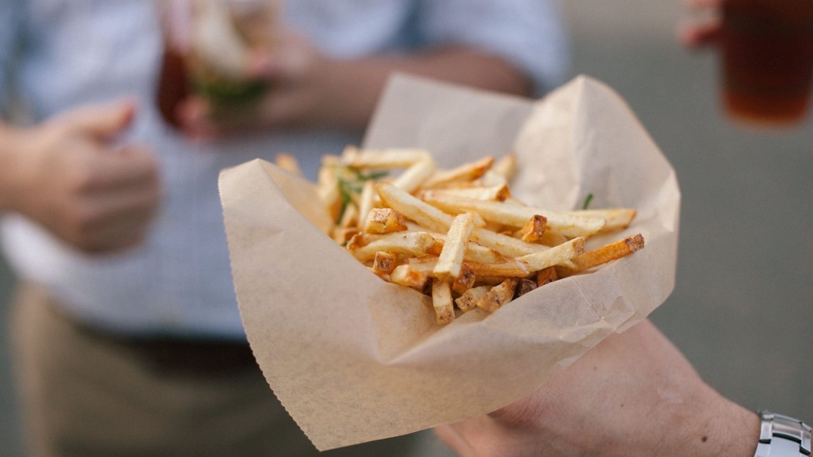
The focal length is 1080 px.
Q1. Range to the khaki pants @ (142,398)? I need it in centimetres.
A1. 83.6 cm

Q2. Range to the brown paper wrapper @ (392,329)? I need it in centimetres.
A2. 52.1 cm

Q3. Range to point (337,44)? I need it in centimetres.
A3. 86.0 cm

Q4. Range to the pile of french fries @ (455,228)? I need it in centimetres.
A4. 52.1 cm

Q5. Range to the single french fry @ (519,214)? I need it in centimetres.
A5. 54.7 cm

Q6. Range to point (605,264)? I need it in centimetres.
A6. 54.4 cm

